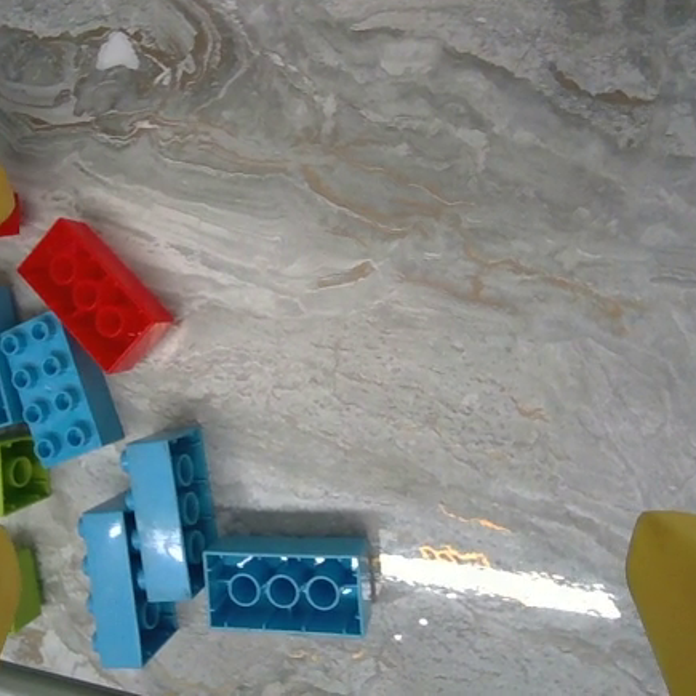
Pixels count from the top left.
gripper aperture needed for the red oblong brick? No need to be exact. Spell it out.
Four centimetres
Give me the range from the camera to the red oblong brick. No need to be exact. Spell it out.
Twenty-seven centimetres
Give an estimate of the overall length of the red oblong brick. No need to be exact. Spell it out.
Seven centimetres
